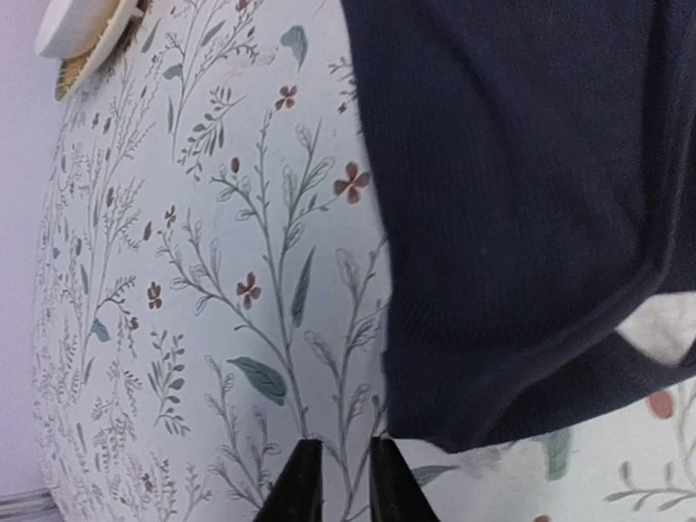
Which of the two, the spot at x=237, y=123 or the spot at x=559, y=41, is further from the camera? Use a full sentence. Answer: Of the spot at x=237, y=123 and the spot at x=559, y=41, the camera is farther from the spot at x=237, y=123.
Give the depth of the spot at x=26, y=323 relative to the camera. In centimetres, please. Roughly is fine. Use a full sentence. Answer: Looking through the camera, the spot at x=26, y=323 is about 38 centimeters away.
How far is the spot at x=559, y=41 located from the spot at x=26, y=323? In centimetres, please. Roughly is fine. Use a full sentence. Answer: From the spot at x=559, y=41 to the spot at x=26, y=323 it is 58 centimeters.
